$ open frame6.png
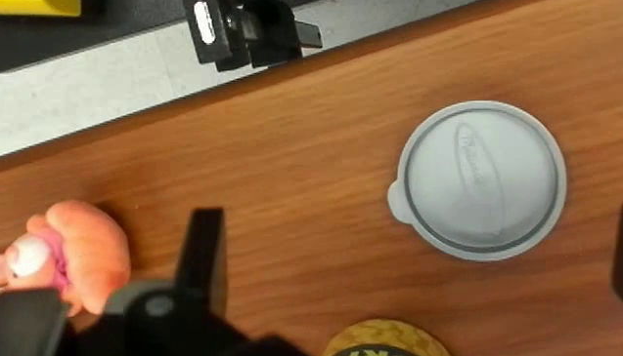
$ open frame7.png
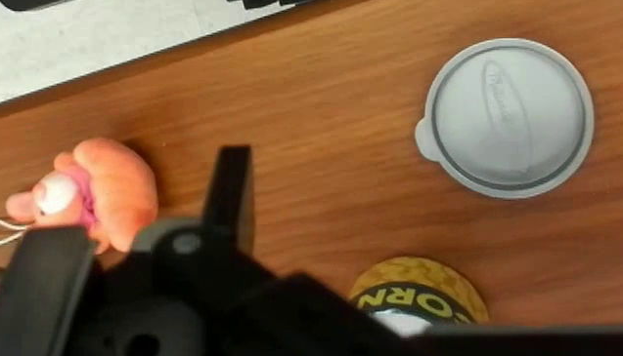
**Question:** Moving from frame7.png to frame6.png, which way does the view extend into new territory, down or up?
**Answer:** Up.

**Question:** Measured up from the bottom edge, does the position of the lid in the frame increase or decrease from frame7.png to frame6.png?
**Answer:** Decrease.

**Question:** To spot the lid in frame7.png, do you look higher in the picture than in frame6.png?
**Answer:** Yes.

